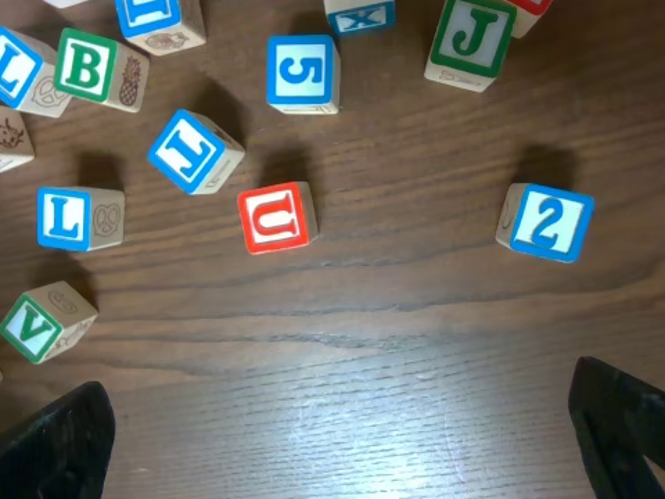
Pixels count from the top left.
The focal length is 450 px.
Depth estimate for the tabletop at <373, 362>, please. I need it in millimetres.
I'd say 246 millimetres.
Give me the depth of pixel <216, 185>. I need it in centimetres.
About 23.6 centimetres from the camera.
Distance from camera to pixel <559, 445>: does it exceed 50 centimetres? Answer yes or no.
no
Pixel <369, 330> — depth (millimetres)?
The camera is 244 millimetres from pixel <369, 330>.
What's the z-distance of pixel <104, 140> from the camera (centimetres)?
24.9 centimetres, roughly.
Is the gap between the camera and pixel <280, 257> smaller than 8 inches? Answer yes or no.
no
